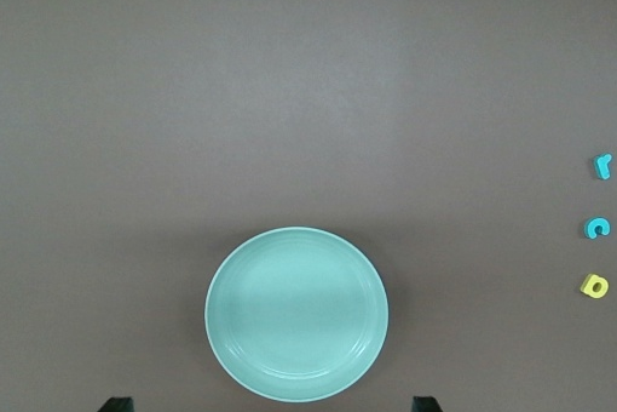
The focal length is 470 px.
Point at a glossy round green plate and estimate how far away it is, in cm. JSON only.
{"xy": [295, 302], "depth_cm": 52.2}
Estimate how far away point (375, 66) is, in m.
0.488
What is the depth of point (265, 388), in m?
0.519
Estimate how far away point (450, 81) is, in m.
0.491
